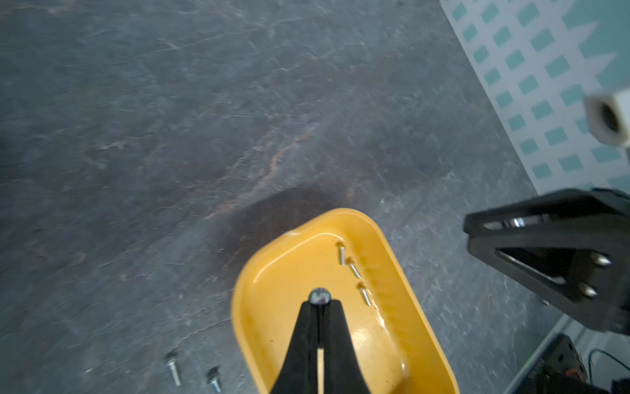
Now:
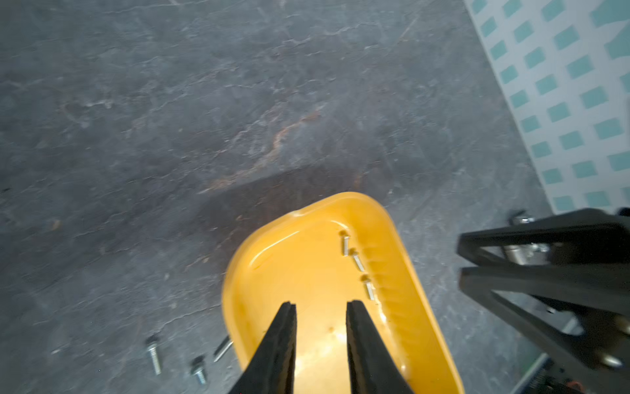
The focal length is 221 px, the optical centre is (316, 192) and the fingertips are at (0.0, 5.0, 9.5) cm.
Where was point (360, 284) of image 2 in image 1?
[357, 291]
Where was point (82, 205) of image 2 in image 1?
[103, 238]
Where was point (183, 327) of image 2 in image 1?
[198, 342]
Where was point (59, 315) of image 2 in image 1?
[90, 338]
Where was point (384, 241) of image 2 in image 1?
[376, 249]
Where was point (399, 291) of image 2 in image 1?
[393, 294]
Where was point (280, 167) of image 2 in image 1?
[278, 187]
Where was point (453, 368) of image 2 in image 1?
[446, 363]
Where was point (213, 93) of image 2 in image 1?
[213, 125]
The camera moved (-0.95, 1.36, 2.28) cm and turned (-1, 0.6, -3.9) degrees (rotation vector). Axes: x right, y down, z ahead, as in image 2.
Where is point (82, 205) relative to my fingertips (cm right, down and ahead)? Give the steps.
Match in image 1: (103, 238)
Lens distortion: small
Without the rotation = (103, 238) rotated by (1, -0.6, 3.9) degrees = (97, 220)
Shift in x = 97 − 82 = 15 px
Pixels from centre = 97 − 316 = -219 px
Depth = (focal length × move right − pixels from centre × move ahead) ÷ shift = (221 × (-0.95) − (-219) × 2.28) ÷ 15 = (-209.95 − (-499.32)) ÷ 15 = 289.37 ÷ 15 = 19.3 cm
Right of the camera ≈ -20.6 cm
Down from the camera ≈ 1.1 cm
From the fingertips = (right, down, depth) − fingertips = (-20.6, 1.1, 19.3) − (0.0, 5.0, 9.5) = (-20.6, -3.9, 9.8) cm
If I closed now, would that point be between the fingertips? no
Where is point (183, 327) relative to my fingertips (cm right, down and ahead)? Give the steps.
Match in image 1: (198, 342)
Lens distortion: small
Without the rotation = (198, 342) rotated by (1, -0.6, 3.9) degrees = (187, 329)
Shift in x = 187 − 183 = 4 px, too small to triangulate
Depth by eye ≈ 19.8 cm
Right of the camera ≈ -12.0 cm
Down from the camera ≈ 11.4 cm
From the fingertips = (right, down, depth) − fingertips = (-12.0, 11.4, 19.8) − (0.0, 5.0, 9.5) = (-12.0, 6.4, 10.3) cm
If I closed now, would that point be between the fingertips? no
